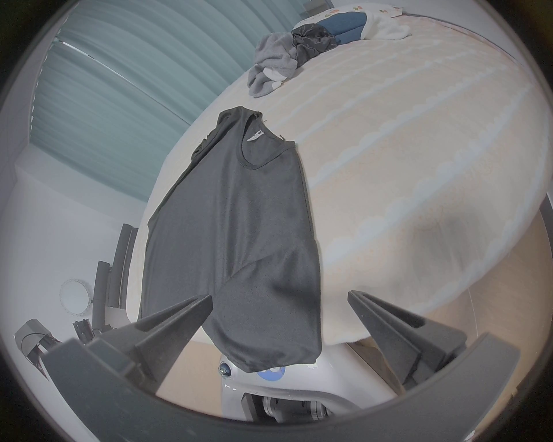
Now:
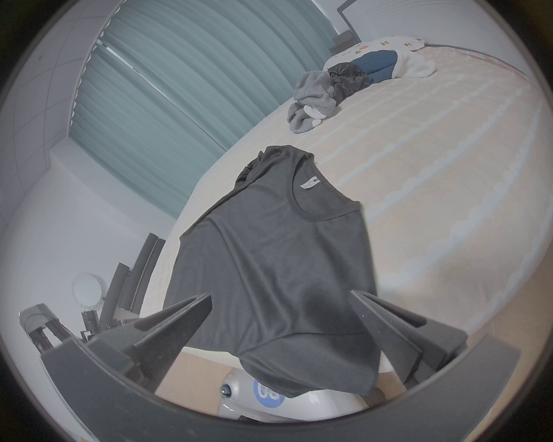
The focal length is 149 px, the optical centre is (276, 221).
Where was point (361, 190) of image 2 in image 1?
[315, 149]
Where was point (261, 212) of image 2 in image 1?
[217, 183]
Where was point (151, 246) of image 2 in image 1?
[126, 237]
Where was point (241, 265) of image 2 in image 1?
[201, 240]
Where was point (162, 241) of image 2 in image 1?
[136, 229]
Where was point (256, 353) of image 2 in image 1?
[219, 327]
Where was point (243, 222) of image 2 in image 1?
[201, 196]
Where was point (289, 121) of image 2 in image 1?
[249, 85]
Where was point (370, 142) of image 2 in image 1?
[329, 100]
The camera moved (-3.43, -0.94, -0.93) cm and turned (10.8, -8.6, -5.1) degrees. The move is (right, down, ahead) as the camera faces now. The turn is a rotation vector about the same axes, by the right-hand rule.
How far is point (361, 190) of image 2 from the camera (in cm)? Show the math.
Same point in image 1: (315, 149)
Lens distortion: too large to triangulate
Depth ≈ 18.0 cm
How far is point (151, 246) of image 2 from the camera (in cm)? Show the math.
Same point in image 1: (126, 237)
Lens distortion: too large to triangulate
Depth ≈ 178.7 cm
